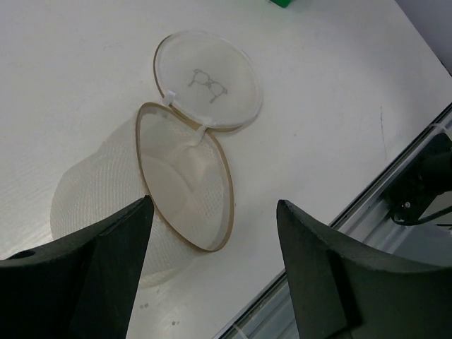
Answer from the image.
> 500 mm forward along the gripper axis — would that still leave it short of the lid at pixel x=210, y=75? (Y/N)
N.
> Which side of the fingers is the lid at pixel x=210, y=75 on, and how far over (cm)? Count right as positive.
-2
